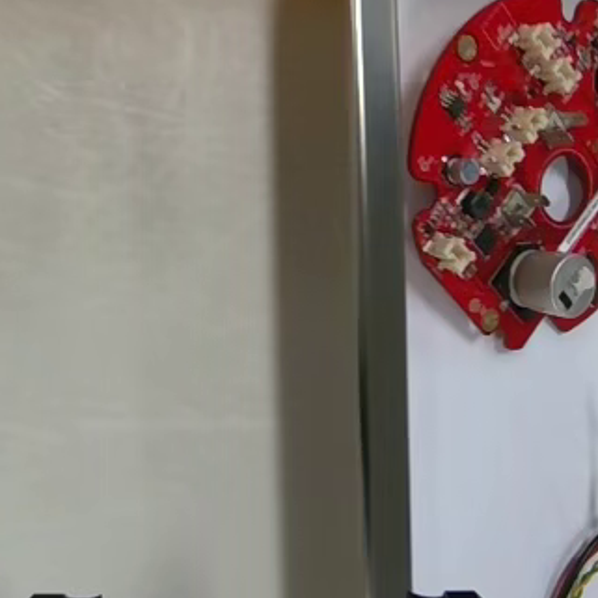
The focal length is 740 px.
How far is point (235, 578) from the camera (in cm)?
17.7
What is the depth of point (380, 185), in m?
0.15
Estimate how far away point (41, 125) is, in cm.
15.9
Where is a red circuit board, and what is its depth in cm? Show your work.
Pixel: (464, 99)
Edges: (498, 334), (562, 15)
Apparent size = sqrt((562 - 498)**2 + (334 - 15)**2) = 325 px
Physical size ~ 8.5 cm
Depth = focal length * physical size / apparent size = 740 * 8.5 / 325 = 19.4 cm
